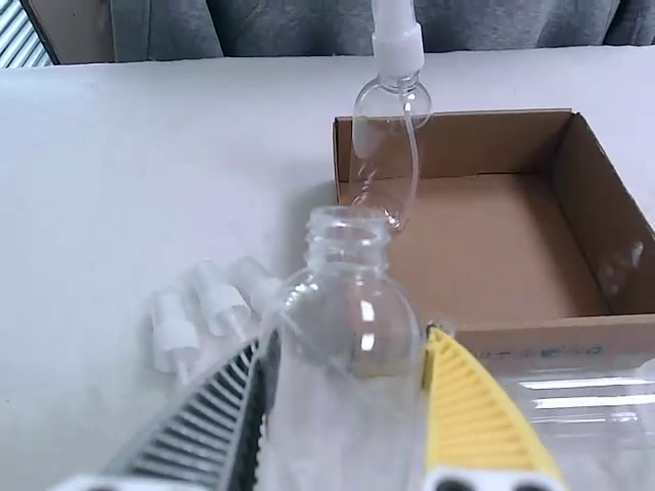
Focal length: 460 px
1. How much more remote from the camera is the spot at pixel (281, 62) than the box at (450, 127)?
14.9 cm
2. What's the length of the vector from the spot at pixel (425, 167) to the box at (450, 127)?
4.2 cm
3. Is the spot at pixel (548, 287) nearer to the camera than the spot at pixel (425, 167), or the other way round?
The spot at pixel (548, 287)
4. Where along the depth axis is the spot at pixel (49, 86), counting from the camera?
49.2 cm
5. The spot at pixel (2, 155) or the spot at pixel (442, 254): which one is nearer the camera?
The spot at pixel (442, 254)
